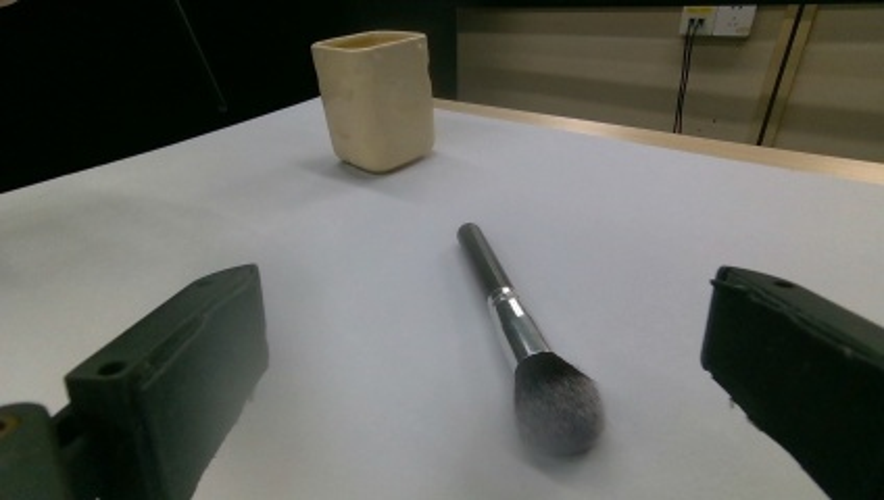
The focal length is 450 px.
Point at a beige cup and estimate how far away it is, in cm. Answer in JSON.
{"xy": [370, 65], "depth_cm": 36.0}
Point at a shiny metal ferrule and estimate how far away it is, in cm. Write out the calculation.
Location: (524, 338)
Edge pixels: (498, 332), (530, 316)
Apparent size = √((530 - 498)² + (332 - 316)²) = 36 px
Real size ≈ 1.7 cm
Depth = focal length × real size / apparent size = 450 × 1.7 / 36 = 21.2 cm
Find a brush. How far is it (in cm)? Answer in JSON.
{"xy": [557, 401], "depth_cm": 16.4}
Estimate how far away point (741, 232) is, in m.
0.287
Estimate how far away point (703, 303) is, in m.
0.236
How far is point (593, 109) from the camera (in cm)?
150.3
